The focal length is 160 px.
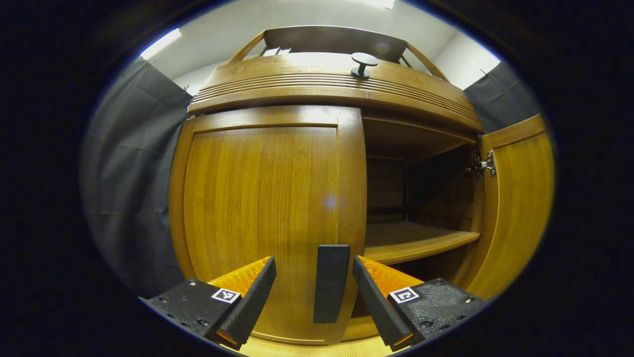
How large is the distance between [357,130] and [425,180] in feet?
1.244

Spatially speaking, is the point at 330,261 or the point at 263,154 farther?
the point at 263,154

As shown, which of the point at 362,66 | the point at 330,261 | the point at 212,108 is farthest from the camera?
the point at 212,108

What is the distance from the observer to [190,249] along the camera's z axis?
0.158 m

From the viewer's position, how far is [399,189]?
1.748 ft

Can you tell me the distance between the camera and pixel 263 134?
7.12 inches

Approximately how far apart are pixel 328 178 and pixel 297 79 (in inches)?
6.68

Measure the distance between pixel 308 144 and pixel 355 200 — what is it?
92 mm

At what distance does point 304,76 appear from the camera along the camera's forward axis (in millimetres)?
186

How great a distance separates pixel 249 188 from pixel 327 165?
9.6 centimetres

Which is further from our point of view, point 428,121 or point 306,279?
point 428,121

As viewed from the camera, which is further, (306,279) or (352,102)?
(352,102)

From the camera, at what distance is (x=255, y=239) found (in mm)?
167

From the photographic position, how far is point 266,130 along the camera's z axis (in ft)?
0.595

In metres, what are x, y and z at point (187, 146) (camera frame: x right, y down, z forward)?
(-0.188, -0.058, 0.172)

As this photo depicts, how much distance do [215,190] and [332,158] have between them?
15.1cm

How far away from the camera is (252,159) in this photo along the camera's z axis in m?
0.177

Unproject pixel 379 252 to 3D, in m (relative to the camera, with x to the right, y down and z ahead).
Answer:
(0.095, 0.119, 0.200)

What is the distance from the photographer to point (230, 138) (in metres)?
0.179

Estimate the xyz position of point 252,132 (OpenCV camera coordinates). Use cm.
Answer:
(-7.9, -7.1, 18.1)

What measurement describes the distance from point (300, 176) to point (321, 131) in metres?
0.067

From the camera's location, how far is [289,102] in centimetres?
18.8

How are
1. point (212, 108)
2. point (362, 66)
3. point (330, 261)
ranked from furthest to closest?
point (212, 108) → point (362, 66) → point (330, 261)
